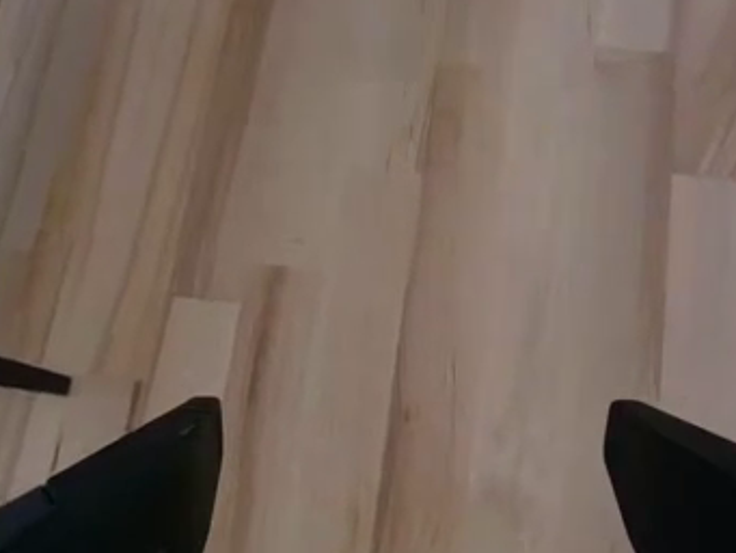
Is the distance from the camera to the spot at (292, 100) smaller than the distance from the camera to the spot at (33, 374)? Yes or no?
no
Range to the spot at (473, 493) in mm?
359 millimeters
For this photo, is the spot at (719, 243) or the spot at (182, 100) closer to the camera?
the spot at (719, 243)
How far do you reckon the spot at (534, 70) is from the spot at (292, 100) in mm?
147 millimeters
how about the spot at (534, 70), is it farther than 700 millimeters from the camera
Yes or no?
no
